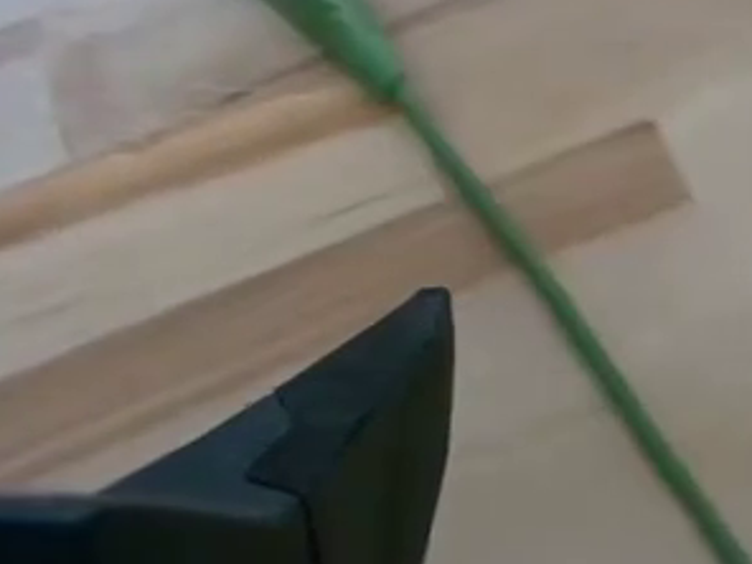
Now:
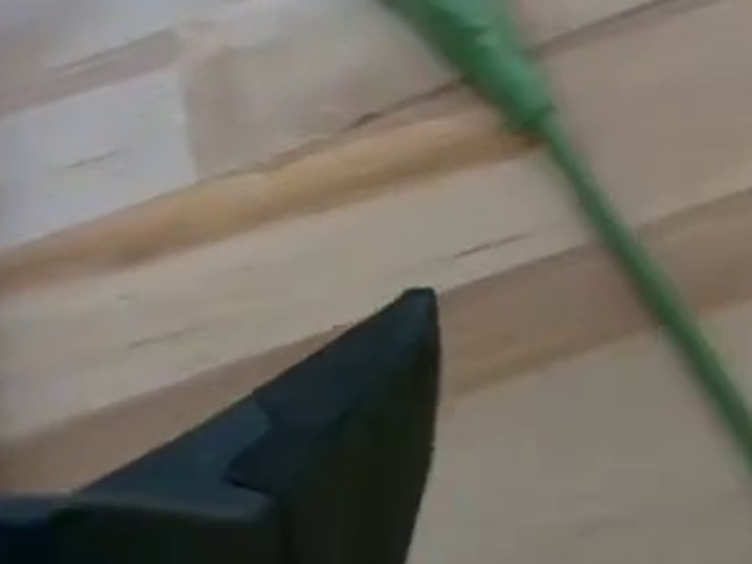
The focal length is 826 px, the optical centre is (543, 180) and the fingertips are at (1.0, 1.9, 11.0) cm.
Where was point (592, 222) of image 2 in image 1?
[448, 180]
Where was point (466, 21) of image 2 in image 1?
[324, 2]
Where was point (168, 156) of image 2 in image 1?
[35, 140]
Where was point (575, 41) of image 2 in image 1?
[426, 18]
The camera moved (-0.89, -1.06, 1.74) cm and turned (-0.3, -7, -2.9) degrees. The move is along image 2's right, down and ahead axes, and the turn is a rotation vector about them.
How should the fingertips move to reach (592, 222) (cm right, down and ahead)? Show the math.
Same point in image 1: (448, 180)
Lens distortion: small
Without the rotation = (448, 180) rotated by (0.3, 7, 2.9) degrees = (550, 173)
Parallax in y = 173 − 222 = -49 px
Pixels from centre = 173 − 180 = -7 px
Depth = (focal length × move down − pixels from centre × move ahead) ÷ parallax = (826 × (-1.06) − (-7) × 1.74) ÷ (-49) = (-875.56 − (-12.18)) ÷ (-49) = -863.38 ÷ (-49) = 17.6 cm
Right of the camera = (x − centre x) × depth ÷ focal length = (592 − 543) × 17.6 ÷ 826 = 1.0 cm
Down from the camera = (y − centre y) × depth ÷ focal length = (222 − 180) × 17.6 ÷ 826 = 0.9 cm
From the fingertips = (right, down, depth) − fingertips = (1.0, 0.9, 17.6) − (1.0, 1.9, 11.0) = (0.0, -1.0, 6.6) cm
If I closed now, would that point be between the fingertips? no
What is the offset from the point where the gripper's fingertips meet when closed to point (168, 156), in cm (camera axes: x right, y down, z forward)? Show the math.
Same point in image 1: (35, 140)
Lens distortion: small
Without the rotation = (35, 140) rotated by (0.3, 7, 2.9) degrees = (167, 117)
Parallax in y = 117 − 156 = -39 px
Pixels from centre = 117 − 180 = -63 px
Depth = (focal length × move down − pixels from centre × move ahead) ÷ parallax = (826 × (-1.06) − (-63) × 1.74) ÷ (-39) = (-875.56 − (-109.62)) ÷ (-39) = -765.94 ÷ (-39) = 19.6 cm
Right of the camera = (x − centre x) × depth ÷ focal length = (168 − 543) × 19.6 ÷ 826 = -8.9 cm
Down from the camera = (y − centre y) × depth ÷ focal length = (156 − 180) × 19.6 ÷ 826 = -0.6 cm
From the fingertips = (right, down, depth) − fingertips = (-8.9, -0.6, 19.6) − (1.0, 1.9, 11.0) = (-9.9, -2.5, 8.6) cm
If I closed now, would that point be between the fingertips? no
